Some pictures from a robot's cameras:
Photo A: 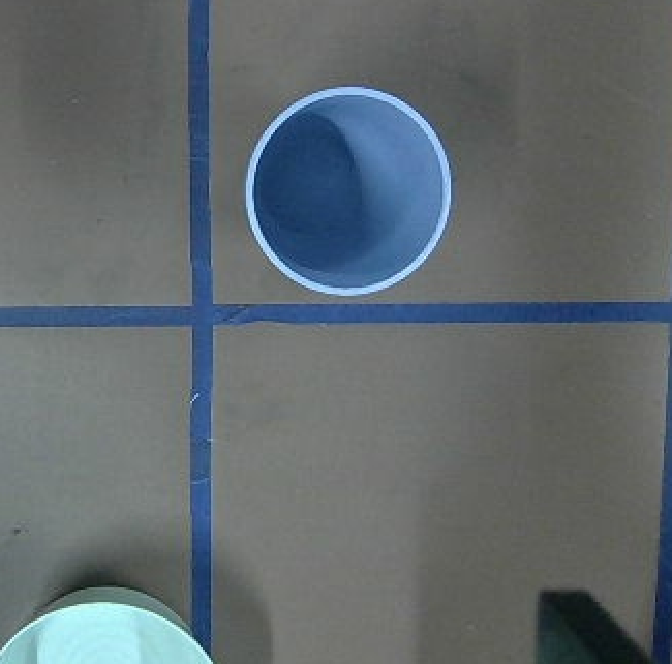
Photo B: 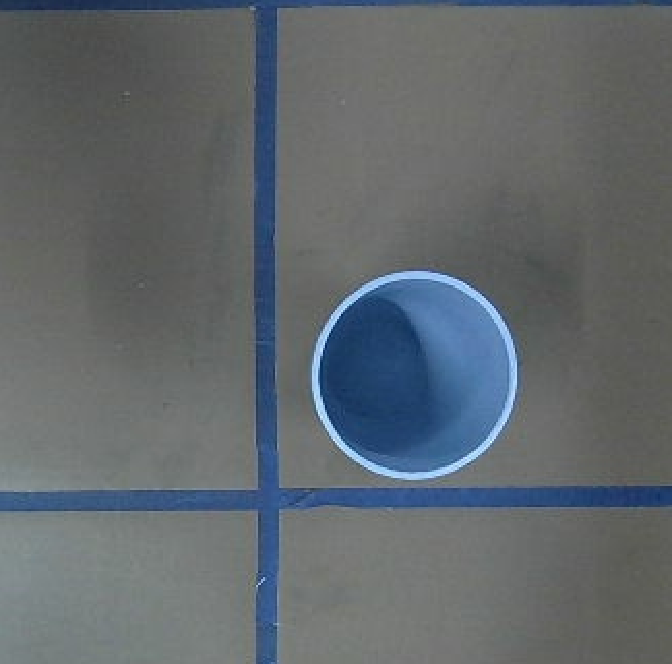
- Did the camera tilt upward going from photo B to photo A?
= no
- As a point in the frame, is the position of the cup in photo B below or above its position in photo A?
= below
